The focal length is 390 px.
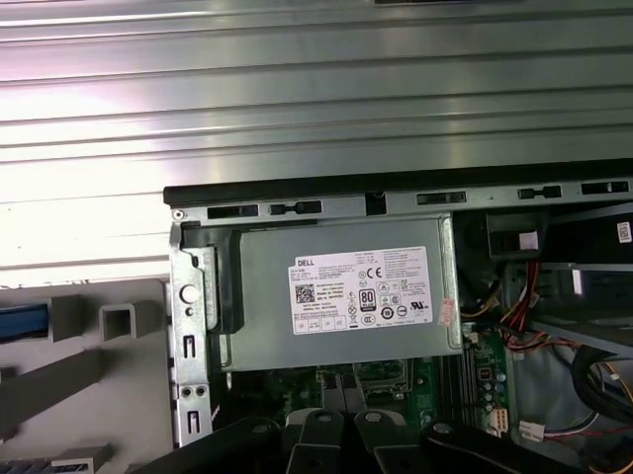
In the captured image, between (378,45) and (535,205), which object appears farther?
(378,45)

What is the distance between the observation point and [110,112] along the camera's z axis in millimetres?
378

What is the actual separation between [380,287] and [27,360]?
1.127ft

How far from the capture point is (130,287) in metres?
0.364

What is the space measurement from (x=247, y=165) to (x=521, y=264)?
26.8cm

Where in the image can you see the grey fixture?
[100,386]

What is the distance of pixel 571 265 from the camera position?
28.4 centimetres

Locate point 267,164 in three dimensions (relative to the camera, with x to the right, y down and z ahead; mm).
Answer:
(-47, -75, 378)

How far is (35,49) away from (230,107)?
0.659ft

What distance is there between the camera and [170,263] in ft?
0.655

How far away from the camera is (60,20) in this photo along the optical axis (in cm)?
38.2

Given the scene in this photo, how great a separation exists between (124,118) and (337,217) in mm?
282

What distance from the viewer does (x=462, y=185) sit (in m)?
0.210

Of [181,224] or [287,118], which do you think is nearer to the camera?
[181,224]

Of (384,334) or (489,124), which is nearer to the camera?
(384,334)

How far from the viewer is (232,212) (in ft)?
0.681

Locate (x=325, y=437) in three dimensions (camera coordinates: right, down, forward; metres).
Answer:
(0.002, 0.049, 0.098)

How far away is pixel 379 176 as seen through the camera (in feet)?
0.685
